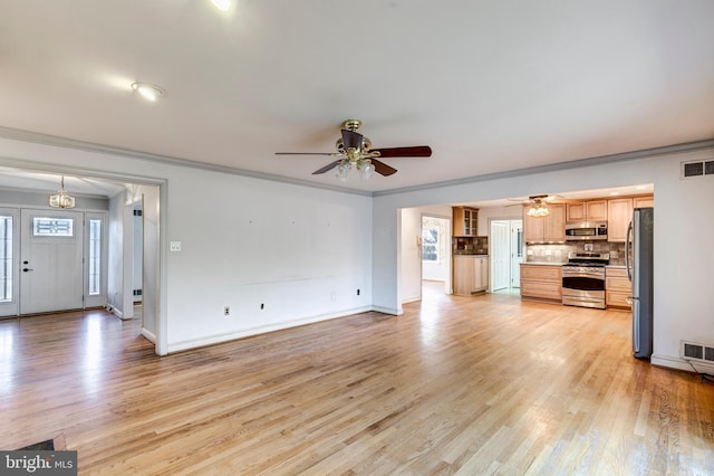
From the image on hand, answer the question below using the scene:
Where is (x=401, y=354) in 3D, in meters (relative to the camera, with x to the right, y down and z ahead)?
(0.55, 1.46, 4.16)

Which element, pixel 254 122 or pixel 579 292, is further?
pixel 579 292

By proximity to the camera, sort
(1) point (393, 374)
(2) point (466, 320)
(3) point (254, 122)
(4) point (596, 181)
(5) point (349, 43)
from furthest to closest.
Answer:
(2) point (466, 320), (4) point (596, 181), (1) point (393, 374), (3) point (254, 122), (5) point (349, 43)

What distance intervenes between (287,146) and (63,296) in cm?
639

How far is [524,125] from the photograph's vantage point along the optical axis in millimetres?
3035

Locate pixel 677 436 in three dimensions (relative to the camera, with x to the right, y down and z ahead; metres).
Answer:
(2.29, 1.42, 2.38)

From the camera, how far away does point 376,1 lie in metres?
1.51

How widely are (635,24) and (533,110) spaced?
104cm

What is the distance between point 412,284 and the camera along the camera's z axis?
25.8ft

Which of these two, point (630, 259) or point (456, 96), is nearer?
point (456, 96)

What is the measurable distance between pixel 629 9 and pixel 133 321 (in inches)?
290

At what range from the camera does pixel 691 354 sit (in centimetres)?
360

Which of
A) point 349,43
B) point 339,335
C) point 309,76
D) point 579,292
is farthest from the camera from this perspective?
point 579,292

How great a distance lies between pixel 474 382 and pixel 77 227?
8.07m

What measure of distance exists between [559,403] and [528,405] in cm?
28

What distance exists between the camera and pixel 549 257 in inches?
322

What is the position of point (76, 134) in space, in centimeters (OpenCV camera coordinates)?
(-280, -103, 332)

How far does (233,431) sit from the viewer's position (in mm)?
2451

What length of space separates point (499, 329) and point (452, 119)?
12.5ft

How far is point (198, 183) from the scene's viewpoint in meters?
4.45

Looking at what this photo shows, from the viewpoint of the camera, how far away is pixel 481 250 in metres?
9.24

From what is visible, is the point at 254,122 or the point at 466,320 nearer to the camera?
the point at 254,122

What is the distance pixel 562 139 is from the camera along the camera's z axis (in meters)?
3.41
